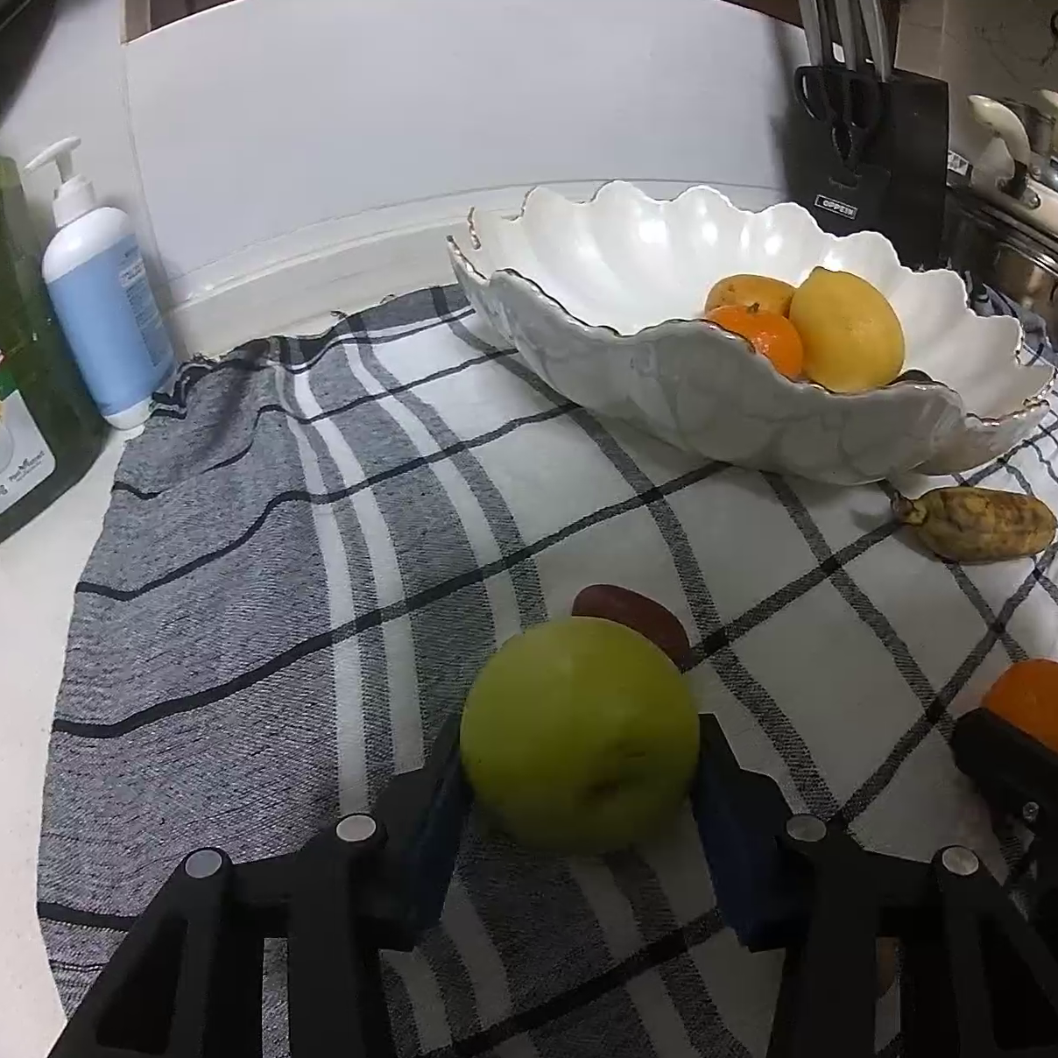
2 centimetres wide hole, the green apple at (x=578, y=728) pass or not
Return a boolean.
False
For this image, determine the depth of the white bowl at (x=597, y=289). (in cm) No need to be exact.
About 27 centimetres.
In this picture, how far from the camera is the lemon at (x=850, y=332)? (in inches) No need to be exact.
About 8 inches.
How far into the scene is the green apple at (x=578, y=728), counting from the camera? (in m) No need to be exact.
About 0.09 metres.
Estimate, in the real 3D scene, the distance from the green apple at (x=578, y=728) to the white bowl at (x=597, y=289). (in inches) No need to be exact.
About 11 inches.
